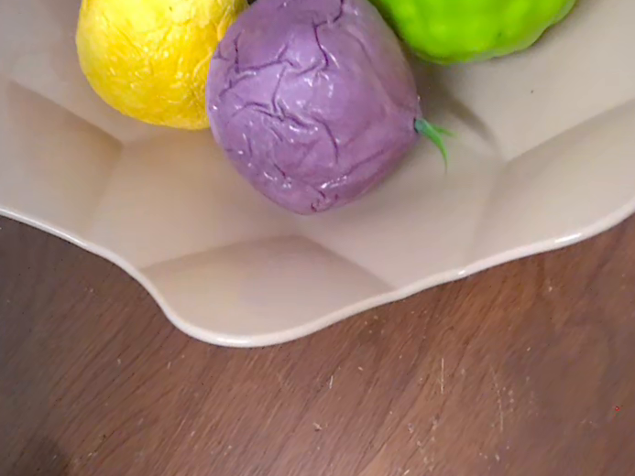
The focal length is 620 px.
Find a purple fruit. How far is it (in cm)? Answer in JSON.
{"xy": [313, 105], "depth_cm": 15.7}
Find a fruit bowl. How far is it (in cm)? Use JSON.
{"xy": [557, 116], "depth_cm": 18.1}
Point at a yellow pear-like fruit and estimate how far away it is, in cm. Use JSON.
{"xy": [160, 5], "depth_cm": 17.2}
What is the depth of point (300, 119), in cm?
15.8
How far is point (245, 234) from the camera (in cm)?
18.6
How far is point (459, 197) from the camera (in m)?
0.181
